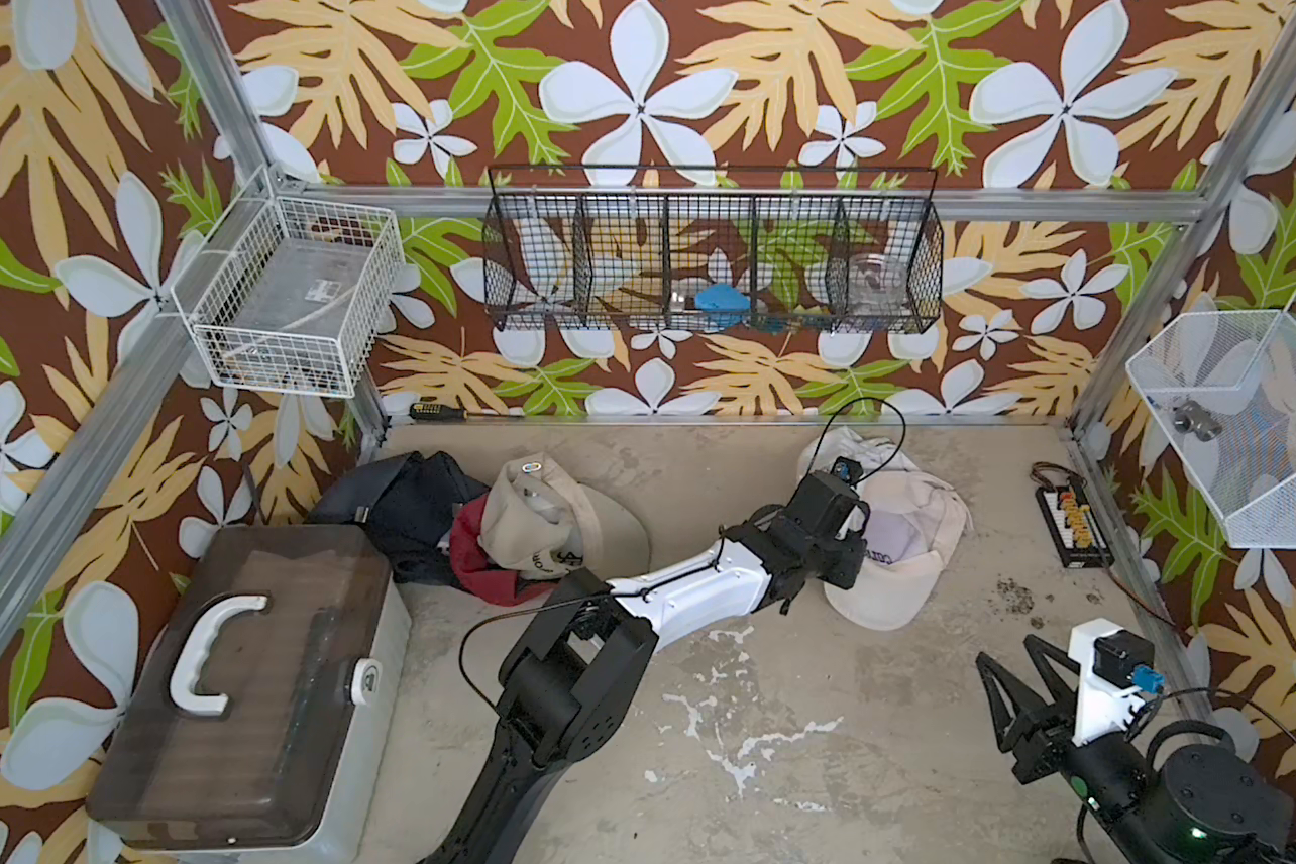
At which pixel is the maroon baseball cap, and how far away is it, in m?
(490, 582), 0.902 m
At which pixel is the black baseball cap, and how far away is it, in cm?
(411, 500), 102.5 cm
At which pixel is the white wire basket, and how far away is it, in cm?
(281, 296), 86.8 cm
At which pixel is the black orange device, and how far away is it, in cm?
(1077, 527), 107.5 cm
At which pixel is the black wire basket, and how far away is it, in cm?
(603, 249), 99.8 cm
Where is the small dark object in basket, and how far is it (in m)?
(1188, 417), 0.865 m
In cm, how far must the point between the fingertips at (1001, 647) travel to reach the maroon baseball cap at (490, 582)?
57.7
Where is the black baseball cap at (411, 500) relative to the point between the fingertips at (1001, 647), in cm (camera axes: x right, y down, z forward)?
-66.1, -12.7, 37.4
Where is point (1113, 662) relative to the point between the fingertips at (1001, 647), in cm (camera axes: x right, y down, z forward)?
2.3, -1.7, -13.2
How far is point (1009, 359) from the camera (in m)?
1.18
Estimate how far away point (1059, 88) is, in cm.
86.2
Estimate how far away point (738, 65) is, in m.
0.83
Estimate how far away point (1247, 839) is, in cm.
44.9
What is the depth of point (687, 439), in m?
1.22
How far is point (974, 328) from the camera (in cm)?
113.2
